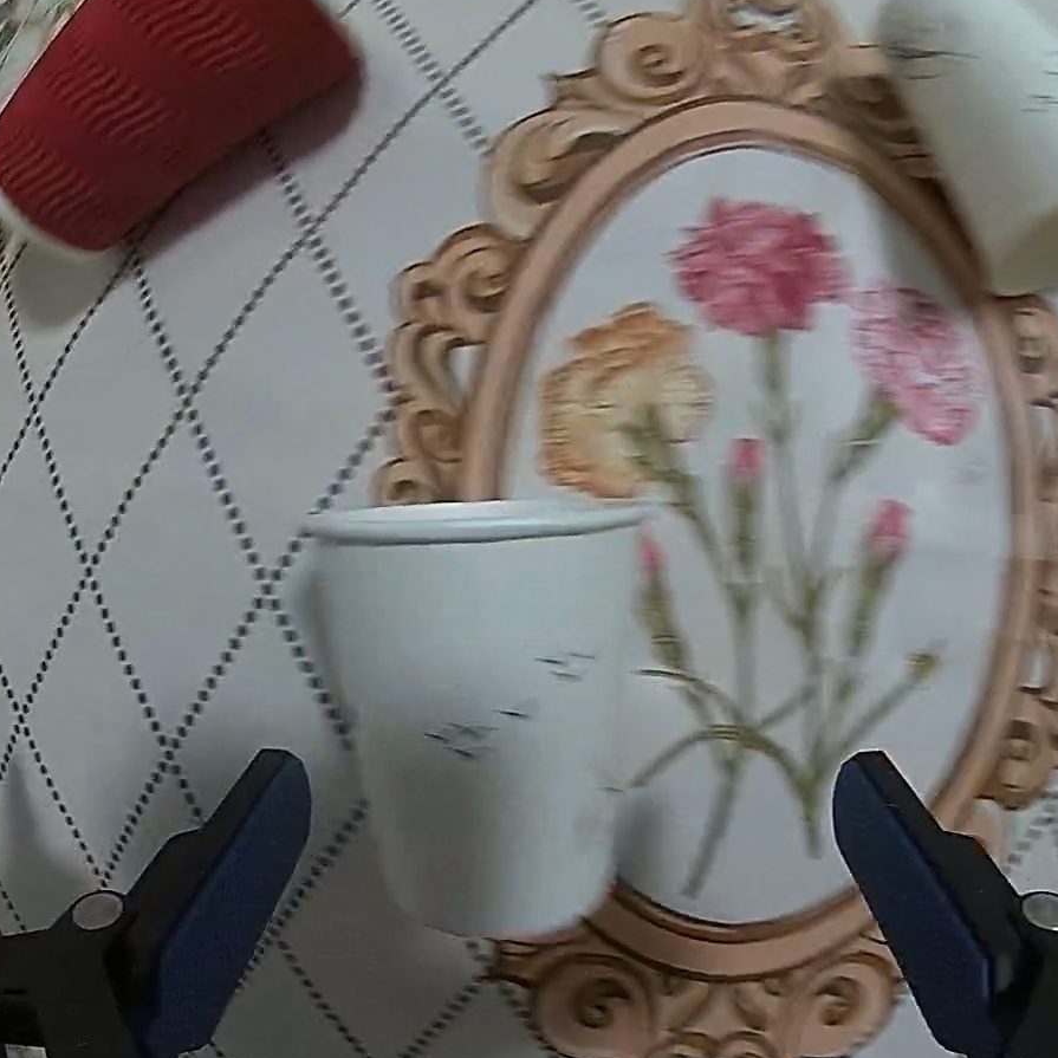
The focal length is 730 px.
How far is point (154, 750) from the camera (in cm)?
19.7
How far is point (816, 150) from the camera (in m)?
0.192
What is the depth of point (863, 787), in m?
0.097
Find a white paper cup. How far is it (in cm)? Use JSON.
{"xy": [488, 703], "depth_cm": 12.6}
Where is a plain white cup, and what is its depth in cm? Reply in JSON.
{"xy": [1024, 124], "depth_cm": 13.3}
